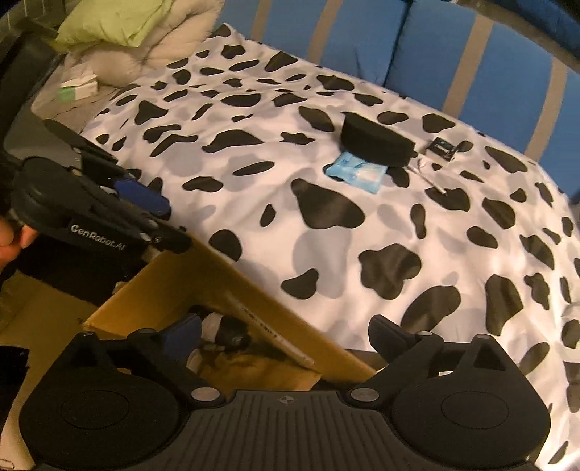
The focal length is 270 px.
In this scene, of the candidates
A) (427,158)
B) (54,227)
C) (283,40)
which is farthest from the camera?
(283,40)

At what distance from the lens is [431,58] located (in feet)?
1.447

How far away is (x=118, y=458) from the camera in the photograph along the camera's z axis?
0.032 metres

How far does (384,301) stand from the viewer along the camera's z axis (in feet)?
0.876

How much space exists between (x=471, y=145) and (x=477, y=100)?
0.376 ft

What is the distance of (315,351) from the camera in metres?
0.245

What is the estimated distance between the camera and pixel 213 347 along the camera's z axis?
313mm

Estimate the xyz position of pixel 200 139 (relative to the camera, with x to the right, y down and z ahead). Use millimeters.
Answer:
(-142, -188, 411)

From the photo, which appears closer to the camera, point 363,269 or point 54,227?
point 54,227

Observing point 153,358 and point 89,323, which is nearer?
point 153,358

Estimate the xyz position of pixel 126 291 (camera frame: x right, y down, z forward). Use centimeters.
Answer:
(-16.7, 4.0, 24.8)

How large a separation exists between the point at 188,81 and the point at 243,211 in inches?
20.81

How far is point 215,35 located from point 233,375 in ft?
2.933

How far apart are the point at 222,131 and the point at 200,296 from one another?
0.277m

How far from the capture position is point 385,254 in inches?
11.41

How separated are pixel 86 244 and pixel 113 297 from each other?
0.158 metres

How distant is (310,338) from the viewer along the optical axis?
23.7 cm

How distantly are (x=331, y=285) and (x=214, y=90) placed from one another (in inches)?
21.96

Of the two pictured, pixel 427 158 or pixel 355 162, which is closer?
pixel 355 162

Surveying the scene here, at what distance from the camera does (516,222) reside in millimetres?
326

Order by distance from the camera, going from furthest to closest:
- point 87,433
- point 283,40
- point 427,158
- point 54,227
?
point 283,40
point 427,158
point 54,227
point 87,433

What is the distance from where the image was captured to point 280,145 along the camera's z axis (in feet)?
1.309

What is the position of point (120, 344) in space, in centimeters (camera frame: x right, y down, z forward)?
(-5.5, 3.1, 7.5)
